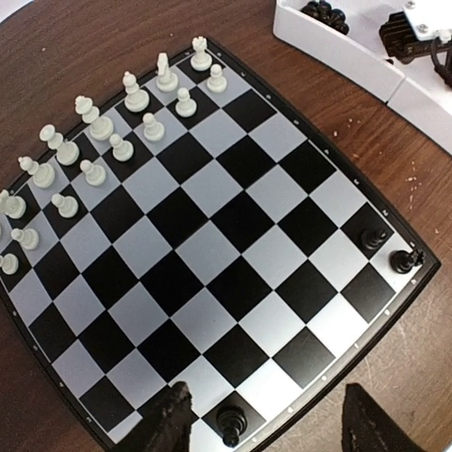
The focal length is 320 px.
how far forward must the claw go to be level with the white tray at (410, 88)
(in mm) A rough figure will do. Leave out the unit. -> 198
In the gripper frame, what is the left/right and up/down move toward the white tray at (410, 88) in mm? A rough figure will do. -> right by 120, up by 105
How far away is the board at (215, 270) from the hand's fingertips in mm? A rough figure will do. Leave out the unit. -> 120
Check whether the black pawn at (232, 423) sits less than 66mm away from the jaw tips. Reply YES or NO. -> NO
